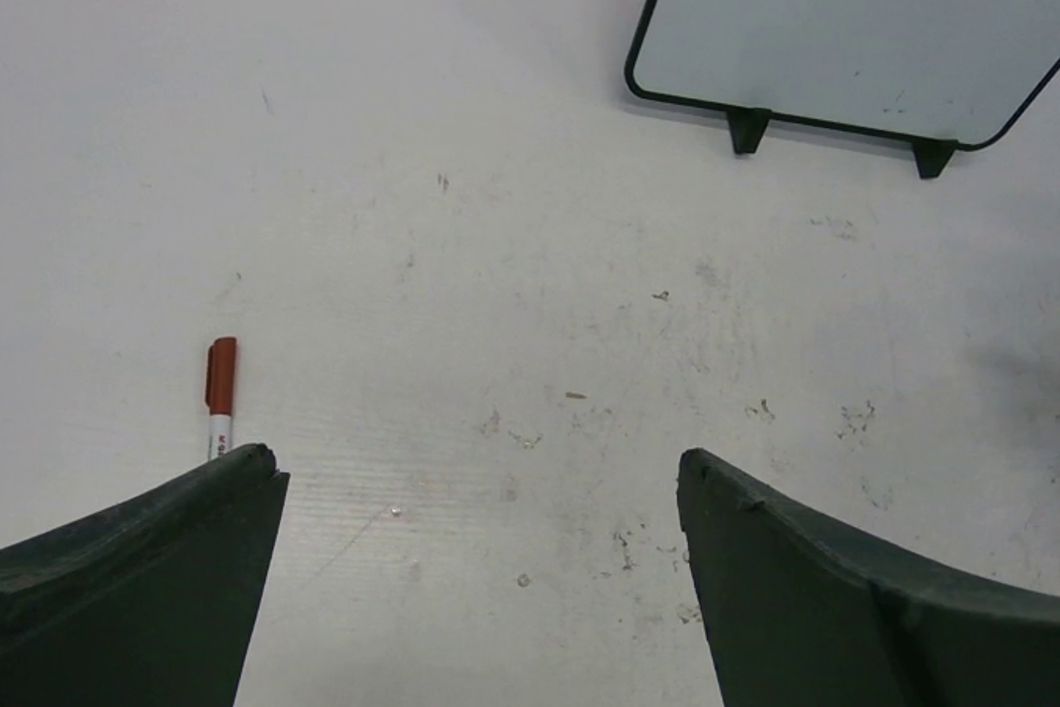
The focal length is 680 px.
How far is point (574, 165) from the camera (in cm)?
44.5
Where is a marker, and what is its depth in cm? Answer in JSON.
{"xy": [218, 398], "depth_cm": 35.0}
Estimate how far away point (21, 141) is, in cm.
36.9
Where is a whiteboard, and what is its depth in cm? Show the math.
Location: (913, 69)
Edge pixels: (626, 74), (1051, 74)
Span in pixels = 1051 - 626 = 425 px
Real span ~ 29.7 cm
Depth = focal length * real span / span in pixels = 680 * 29.7 / 425 = 47.5 cm
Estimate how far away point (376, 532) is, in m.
0.354
